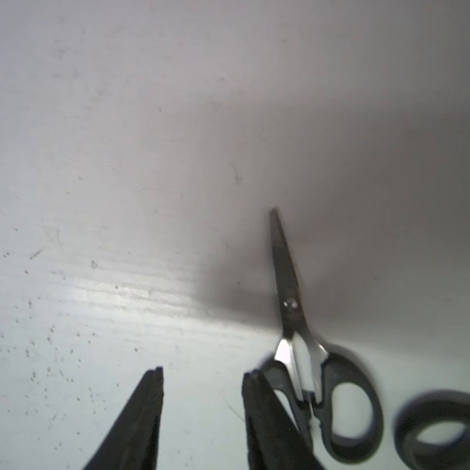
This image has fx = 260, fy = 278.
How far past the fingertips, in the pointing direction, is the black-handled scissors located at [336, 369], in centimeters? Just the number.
1.8
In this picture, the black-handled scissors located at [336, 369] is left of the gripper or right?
right
